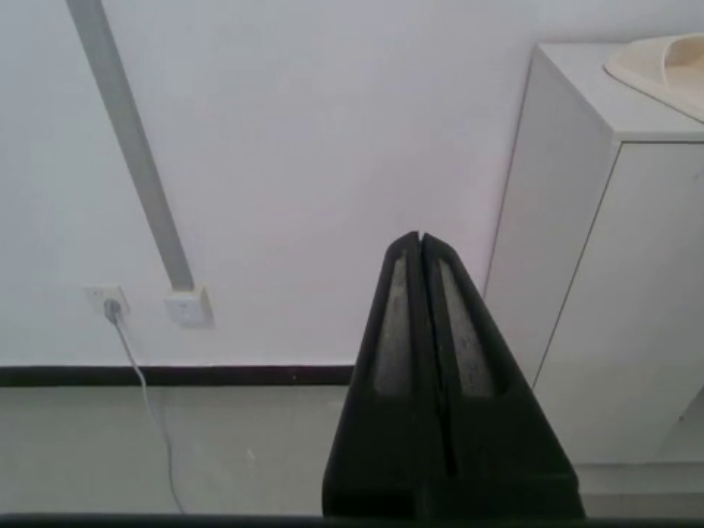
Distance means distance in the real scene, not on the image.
The straight-line distance between the spot at pixel (194,113) and the spot at pixel (147,204) is 0.15 m.
The depth of the spot at pixel (357,203) is 0.66 m.
The vector from the spot at pixel (18,169) to the spot at pixel (35,307) has a length of 0.26 m.
With the spot at pixel (577,72) set to zero depth, the spot at pixel (194,113) sits at 0.15 m.
